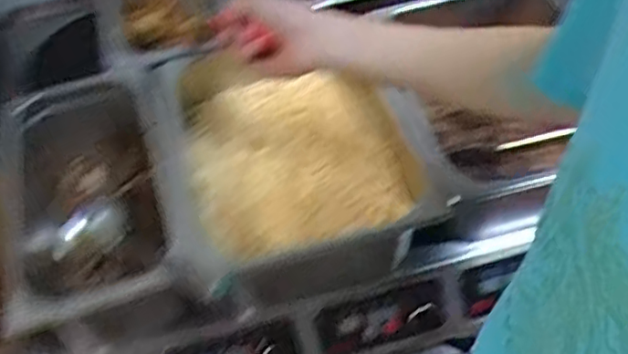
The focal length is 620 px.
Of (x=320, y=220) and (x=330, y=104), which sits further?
(x=330, y=104)

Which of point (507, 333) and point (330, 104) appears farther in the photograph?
point (330, 104)

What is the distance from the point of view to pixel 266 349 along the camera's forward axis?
0.717 meters

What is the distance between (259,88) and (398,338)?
1.200 feet

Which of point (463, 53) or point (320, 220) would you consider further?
point (463, 53)

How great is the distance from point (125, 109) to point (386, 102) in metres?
0.435

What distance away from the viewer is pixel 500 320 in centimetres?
45.0

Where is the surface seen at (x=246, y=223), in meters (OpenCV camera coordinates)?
(-0.076, 0.053, 0.698)

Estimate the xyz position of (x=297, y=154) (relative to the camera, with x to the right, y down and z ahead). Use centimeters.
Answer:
(-2.1, -2.7, 75.4)

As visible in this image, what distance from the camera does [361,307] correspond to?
73.7 cm

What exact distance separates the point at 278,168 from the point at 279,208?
5.9 centimetres

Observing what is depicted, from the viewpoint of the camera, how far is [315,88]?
2.686 feet

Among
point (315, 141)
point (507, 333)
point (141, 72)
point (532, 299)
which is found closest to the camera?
point (532, 299)

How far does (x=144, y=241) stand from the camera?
77.4 centimetres

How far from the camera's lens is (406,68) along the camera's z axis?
2.693 ft

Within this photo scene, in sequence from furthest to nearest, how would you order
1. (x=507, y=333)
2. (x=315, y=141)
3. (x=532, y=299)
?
(x=315, y=141)
(x=507, y=333)
(x=532, y=299)

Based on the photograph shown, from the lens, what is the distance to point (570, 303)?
0.330 m

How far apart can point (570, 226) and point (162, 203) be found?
20.89 inches

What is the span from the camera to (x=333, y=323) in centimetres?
73.6

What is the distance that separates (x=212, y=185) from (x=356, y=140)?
7.35 inches

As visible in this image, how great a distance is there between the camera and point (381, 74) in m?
0.829

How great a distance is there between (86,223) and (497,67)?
58.2cm

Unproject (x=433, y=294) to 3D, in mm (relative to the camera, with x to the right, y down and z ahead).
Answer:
(146, 144, 756)
